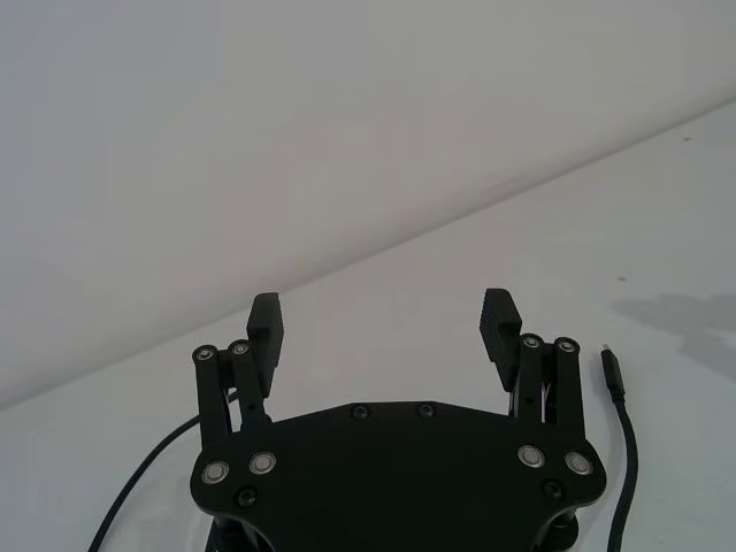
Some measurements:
What's the distance from my viewpoint to pixel 70,77?
a) 44.7in
b) 24.5in
c) 13.4in
c)
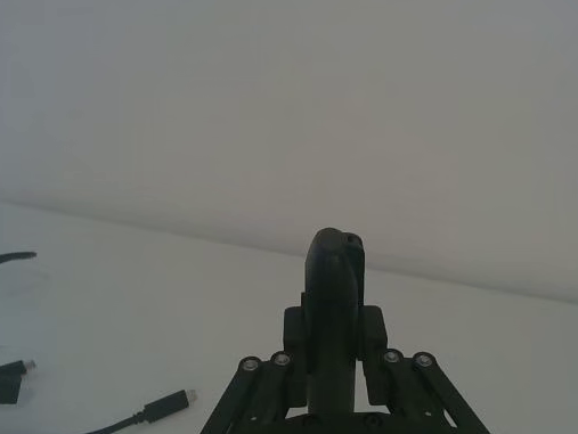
What's the distance from my viewpoint to pixel 368,422?
a) 12.2in
b) 7.2in
c) 4.3in
c)
